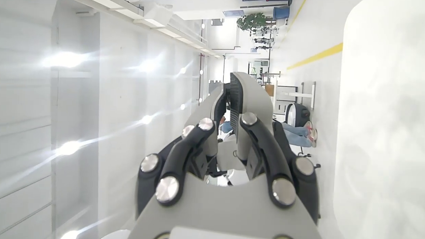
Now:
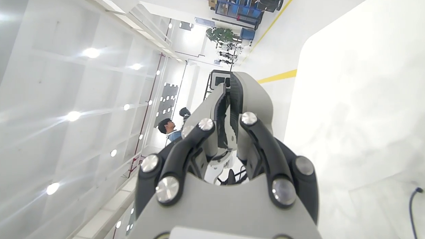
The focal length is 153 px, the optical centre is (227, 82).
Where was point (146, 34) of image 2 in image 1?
[184, 40]
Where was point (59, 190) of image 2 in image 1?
hidden
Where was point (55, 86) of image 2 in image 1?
[131, 98]
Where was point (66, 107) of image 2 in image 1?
[141, 113]
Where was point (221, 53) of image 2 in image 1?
[256, 39]
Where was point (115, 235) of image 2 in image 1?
hidden
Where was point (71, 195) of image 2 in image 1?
hidden
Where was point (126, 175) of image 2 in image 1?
hidden
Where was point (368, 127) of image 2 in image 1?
out of view
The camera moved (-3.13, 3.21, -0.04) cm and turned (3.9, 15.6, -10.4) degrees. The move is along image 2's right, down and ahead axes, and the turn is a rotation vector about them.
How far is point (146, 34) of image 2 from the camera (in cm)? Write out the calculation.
Same point in image 1: (184, 40)
Lens distortion: small
With the camera's turn undone = (184, 40) rotated by (-3.9, -15.6, 10.4) degrees = (144, 35)
Parallax in x = 144 − 146 = -2 px, too small to triangulate
Estimated depth ≈ 606.9 cm
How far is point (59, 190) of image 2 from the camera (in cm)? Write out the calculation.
Same point in image 1: hidden, so can't triangulate
Estimated depth ≈ 410.0 cm
